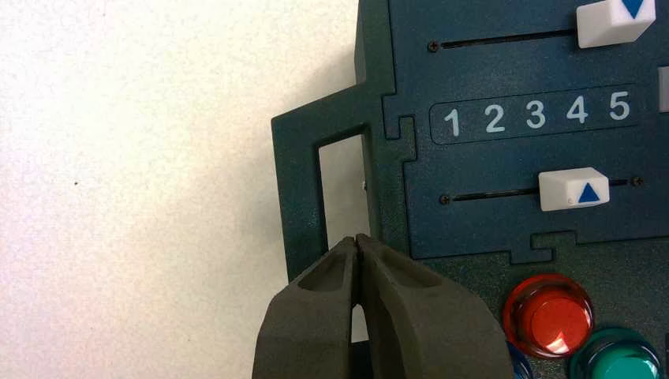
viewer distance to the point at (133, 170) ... 197mm.
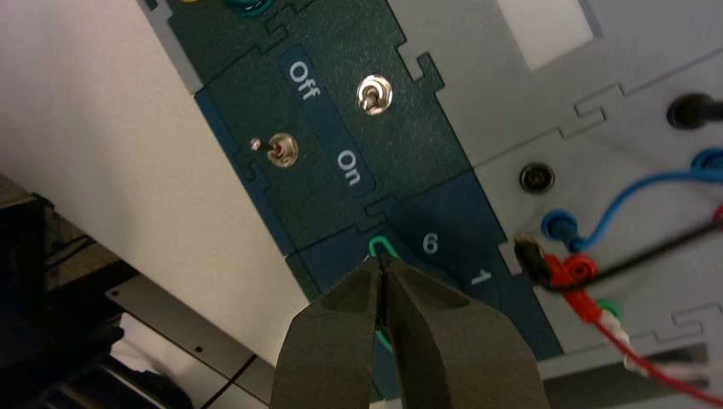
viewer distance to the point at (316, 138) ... 176mm.
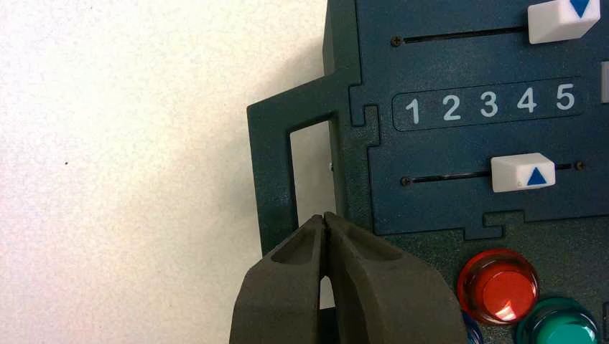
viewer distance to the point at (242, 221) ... 202mm.
